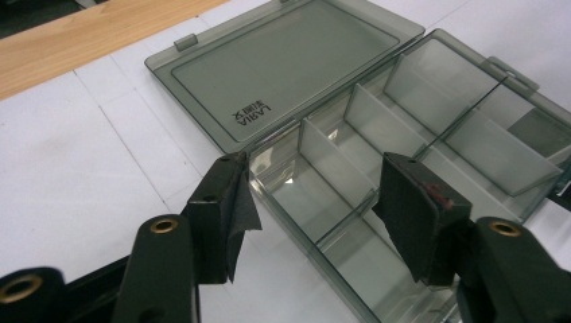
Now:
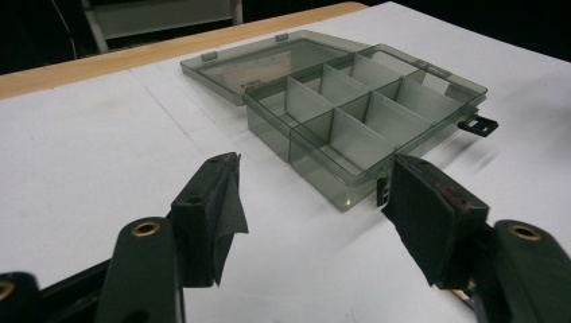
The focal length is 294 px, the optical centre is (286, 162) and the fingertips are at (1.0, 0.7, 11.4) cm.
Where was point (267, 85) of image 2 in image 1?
[276, 136]
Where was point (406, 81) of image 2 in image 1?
[473, 114]
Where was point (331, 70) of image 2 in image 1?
[366, 96]
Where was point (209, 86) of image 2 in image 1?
[191, 112]
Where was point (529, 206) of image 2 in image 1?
out of view
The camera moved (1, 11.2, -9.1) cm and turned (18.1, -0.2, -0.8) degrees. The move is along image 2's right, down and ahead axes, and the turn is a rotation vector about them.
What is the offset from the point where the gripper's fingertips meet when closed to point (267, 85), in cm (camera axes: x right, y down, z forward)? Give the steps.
Same point in image 1: (276, 136)
Lens distortion: small
With the camera's turn undone = (276, 136) rotated by (-18.1, 0.2, 0.8) degrees = (277, 230)
Disparity in y = 230 - 85 = 145 px
Pixels from centre = 230 - 162 = 68 px
Depth = (focal length * move down - pixels from centre * move ahead) / disparity = (294 * 11.2 - 68 * (-9.1)) / 145 = (3292.8 - (-618.8)) / 145 = 3911.6 / 145 = 27.0 cm
Right of the camera = (x - centre x) * depth / focal length = (267 - 286) * 27.0 / 294 = -1.7 cm
Down from the camera = (y - centre y) * depth / focal length = (85 - 162) * 27.0 / 294 = -7.1 cm
From the fingertips = (right, down, depth) - fingertips = (-1.7, -7.1, 27.0) - (1.0, 0.7, 11.4) = (-2.7, -7.8, 15.6) cm
Would the fingertips close on that exact spot? no
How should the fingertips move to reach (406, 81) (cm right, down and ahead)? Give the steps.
Same point in image 1: (473, 114)
Lens distortion: small
With the camera's turn undone = (473, 114) rotated by (-18.1, 0.2, 0.8) degrees = (474, 210)
Disparity in y = 210 - 81 = 129 px
Pixels from centre = 210 - 162 = 48 px
Depth = (focal length * move down - pixels from centre * move ahead) / disparity = (294 * 11.2 - 48 * (-9.1)) / 129 = (3292.8 - (-436.8)) / 129 = 3729.6 / 129 = 28.9 cm
Right of the camera = (x - centre x) * depth / focal length = (406 - 286) * 28.9 / 294 = 11.8 cm
Down from the camera = (y - centre y) * depth / focal length = (81 - 162) * 28.9 / 294 = -8.0 cm
From the fingertips = (right, down, depth) - fingertips = (11.8, -8.0, 28.9) - (1.0, 0.7, 11.4) = (10.8, -8.7, 17.5) cm
Would the fingertips close on that exact spot? no
